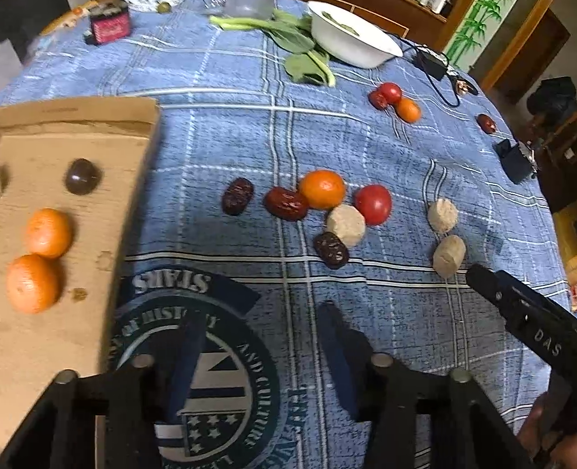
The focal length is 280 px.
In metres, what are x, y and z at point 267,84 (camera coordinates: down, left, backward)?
(-0.147, 0.018, -0.242)

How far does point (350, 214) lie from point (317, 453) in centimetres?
16.5

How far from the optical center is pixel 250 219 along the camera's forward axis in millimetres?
190

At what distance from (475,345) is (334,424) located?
0.511ft

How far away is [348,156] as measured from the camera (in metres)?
0.24

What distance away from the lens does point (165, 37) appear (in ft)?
0.87

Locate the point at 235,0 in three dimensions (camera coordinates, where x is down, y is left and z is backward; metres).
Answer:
(-0.335, 0.066, -0.284)

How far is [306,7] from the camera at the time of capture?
40.4 centimetres

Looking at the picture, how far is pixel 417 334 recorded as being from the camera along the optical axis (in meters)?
0.19

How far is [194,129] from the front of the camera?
21.2 centimetres

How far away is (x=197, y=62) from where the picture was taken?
254 mm

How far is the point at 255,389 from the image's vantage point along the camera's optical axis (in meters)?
0.14

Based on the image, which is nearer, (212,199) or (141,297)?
(141,297)

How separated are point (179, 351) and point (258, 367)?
0.08 m

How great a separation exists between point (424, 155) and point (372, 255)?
0.380 feet

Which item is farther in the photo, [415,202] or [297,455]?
[415,202]

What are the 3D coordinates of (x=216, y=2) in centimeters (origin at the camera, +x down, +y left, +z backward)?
(-34.6, 9.6, -29.1)

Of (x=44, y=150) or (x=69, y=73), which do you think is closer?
(x=44, y=150)

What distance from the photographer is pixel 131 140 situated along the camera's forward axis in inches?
7.47

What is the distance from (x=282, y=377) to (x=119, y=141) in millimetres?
214

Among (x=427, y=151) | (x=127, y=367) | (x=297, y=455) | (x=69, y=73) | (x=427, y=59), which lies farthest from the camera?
(x=427, y=59)

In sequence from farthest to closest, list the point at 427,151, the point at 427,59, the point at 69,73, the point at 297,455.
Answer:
the point at 427,59 → the point at 427,151 → the point at 69,73 → the point at 297,455

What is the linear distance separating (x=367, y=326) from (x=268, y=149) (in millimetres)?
158
